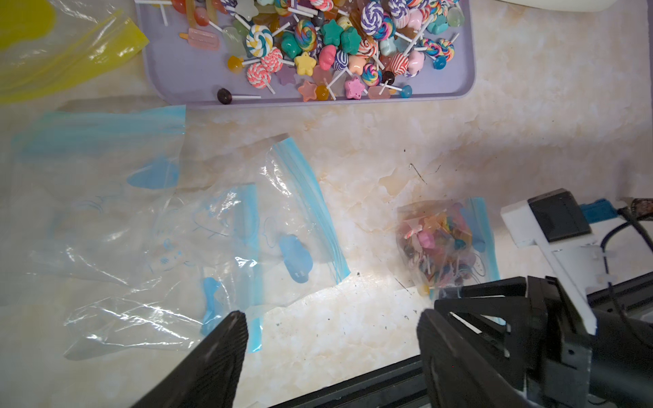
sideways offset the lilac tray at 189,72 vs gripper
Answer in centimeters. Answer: 13.7 to the left
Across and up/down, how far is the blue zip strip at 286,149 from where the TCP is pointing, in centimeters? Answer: 4.5 to the left / 1.9 up
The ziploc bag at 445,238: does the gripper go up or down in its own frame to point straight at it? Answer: down
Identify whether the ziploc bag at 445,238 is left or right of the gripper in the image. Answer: right
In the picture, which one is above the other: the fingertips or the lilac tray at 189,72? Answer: the lilac tray at 189,72
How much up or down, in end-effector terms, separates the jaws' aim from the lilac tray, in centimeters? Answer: 8.9 up
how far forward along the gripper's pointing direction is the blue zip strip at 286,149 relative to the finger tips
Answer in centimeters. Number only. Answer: 18.4
